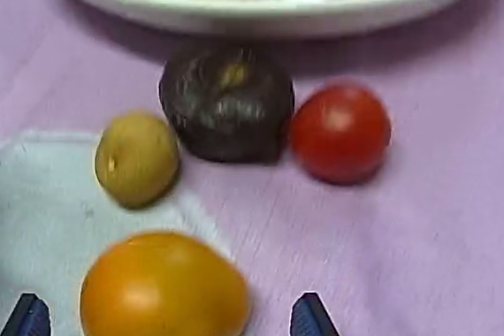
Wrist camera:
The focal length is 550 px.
If the image is turned a quarter turn clockwise, does the red tomato located at <338, 133> end up lower or higher than the dark wrinkled fruit located at <225, 97>?
lower
To shift a zoomed-in viewing window from the red tomato located at <338, 133> over to the dark wrinkled fruit located at <225, 97>, would the window move right or left?
left
